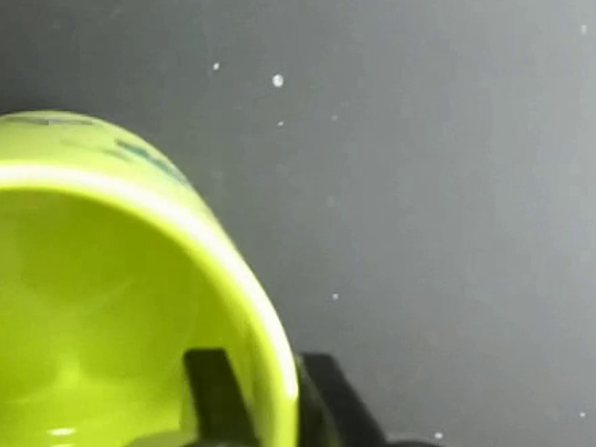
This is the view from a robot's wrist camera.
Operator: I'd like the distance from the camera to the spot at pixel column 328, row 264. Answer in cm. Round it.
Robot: Around 25 centimeters.
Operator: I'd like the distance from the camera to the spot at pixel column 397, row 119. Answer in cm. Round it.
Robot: Around 25 centimeters.
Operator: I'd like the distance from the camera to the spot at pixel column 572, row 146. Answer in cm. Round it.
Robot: Around 26 centimeters.
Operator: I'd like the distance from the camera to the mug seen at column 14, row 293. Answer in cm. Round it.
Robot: Around 22 centimeters.
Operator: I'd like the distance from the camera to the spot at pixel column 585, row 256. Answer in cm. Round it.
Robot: Around 26 centimeters.
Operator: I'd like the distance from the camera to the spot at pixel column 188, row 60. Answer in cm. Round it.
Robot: Around 23 centimeters.
